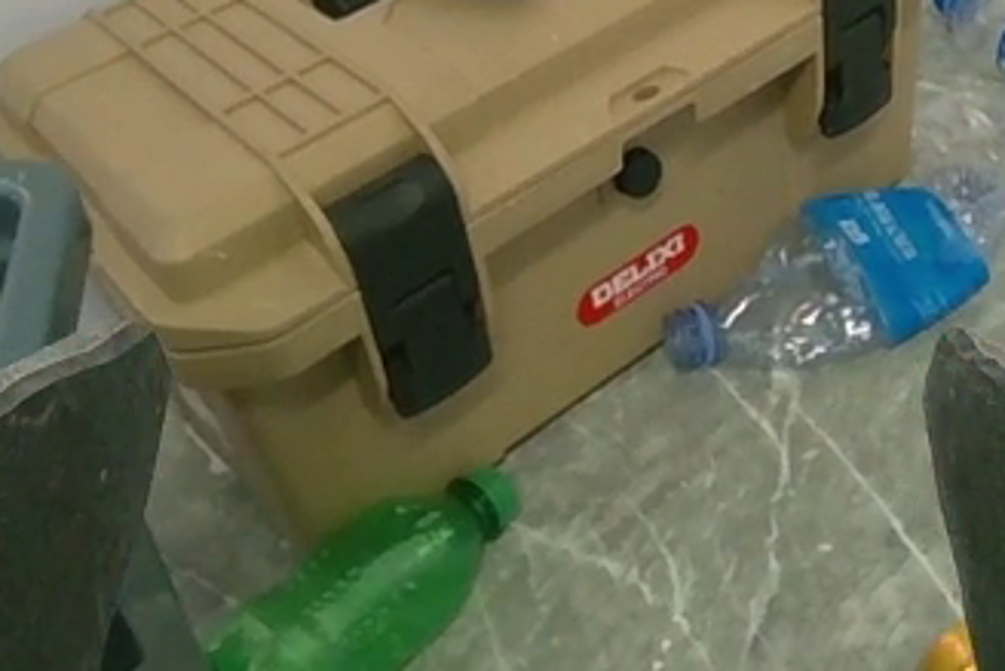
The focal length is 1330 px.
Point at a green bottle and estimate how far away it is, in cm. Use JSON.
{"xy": [323, 638], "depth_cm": 53.3}
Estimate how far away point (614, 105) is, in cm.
56.7
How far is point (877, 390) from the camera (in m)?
0.659
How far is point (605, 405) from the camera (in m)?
0.677
